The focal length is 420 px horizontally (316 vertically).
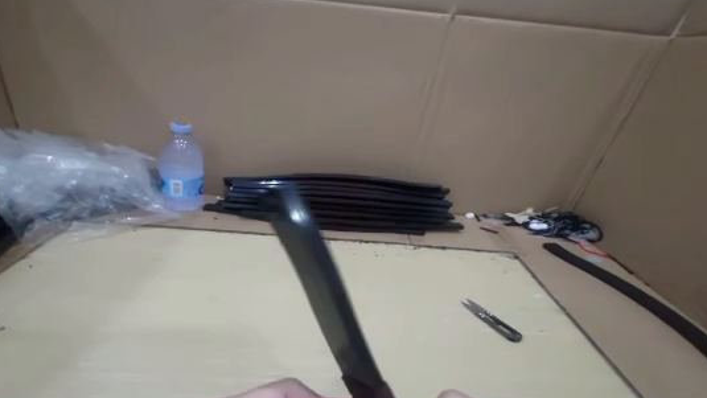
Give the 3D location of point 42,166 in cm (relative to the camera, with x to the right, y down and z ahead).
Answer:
(-40.3, -5.5, 52.9)

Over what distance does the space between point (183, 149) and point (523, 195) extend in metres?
0.65

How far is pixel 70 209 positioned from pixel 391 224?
1.728ft

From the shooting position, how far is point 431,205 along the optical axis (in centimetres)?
77.8

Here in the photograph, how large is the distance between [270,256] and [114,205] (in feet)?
0.91

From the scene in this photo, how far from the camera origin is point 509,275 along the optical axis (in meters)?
0.64

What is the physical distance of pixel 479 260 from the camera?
0.68 metres

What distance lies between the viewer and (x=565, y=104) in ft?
2.52

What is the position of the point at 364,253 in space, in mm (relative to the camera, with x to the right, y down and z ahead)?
(18, 115, 655)

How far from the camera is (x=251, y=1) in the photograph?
0.67m

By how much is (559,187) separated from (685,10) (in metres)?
0.39

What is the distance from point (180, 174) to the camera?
2.306 feet

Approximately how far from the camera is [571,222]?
0.83m

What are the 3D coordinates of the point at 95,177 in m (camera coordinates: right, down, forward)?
(-0.418, -0.045, 0.663)

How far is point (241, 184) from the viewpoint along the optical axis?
2.413ft

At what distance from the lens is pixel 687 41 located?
71.9 cm
